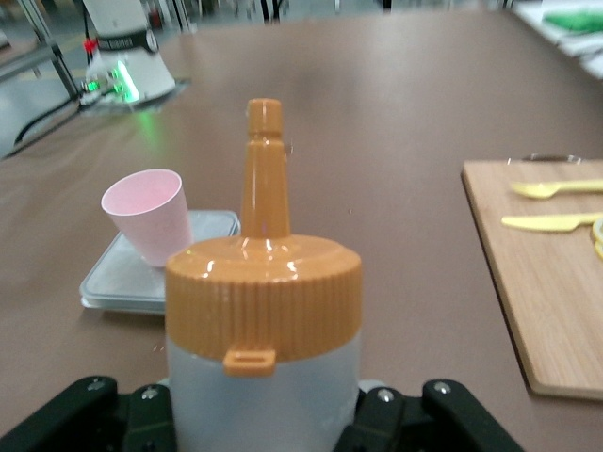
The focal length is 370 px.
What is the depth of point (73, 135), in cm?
76.9
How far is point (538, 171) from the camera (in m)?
0.488
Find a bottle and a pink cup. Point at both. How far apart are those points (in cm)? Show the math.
Bottle: at (265, 300), depth ≈ 7.9 cm
Pink cup: at (149, 230), depth ≈ 34.7 cm
Difference across the image ≈ 14.0 cm
Depth difference = 34.7 - 7.9 = 26.8 cm
Distance = √(difference across the image² + depth difference²) = √(14.0² + 26.8²) = 30.2 cm
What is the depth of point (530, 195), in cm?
44.9
